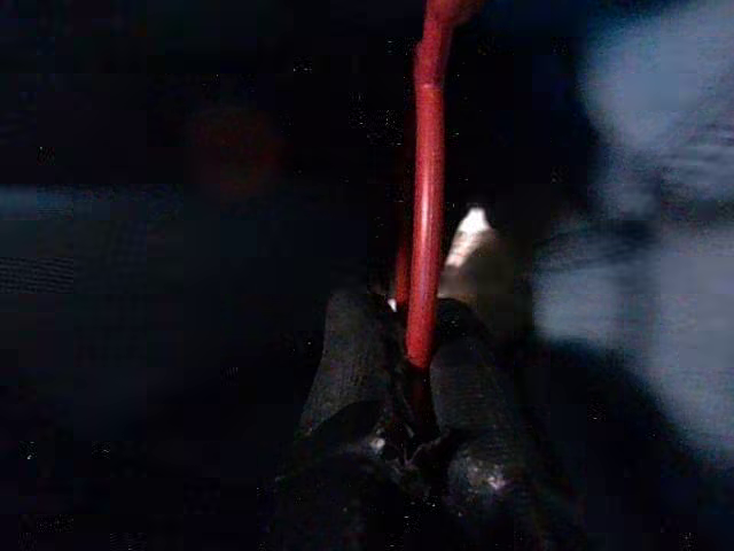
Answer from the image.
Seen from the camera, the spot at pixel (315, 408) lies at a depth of 6.6 cm.
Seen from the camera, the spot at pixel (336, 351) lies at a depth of 7.2 cm.
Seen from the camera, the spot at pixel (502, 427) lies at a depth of 6.2 cm.
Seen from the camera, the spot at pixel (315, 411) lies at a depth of 6.5 cm.
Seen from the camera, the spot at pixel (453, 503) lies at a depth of 5.8 cm.
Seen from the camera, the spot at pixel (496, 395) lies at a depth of 6.6 cm.
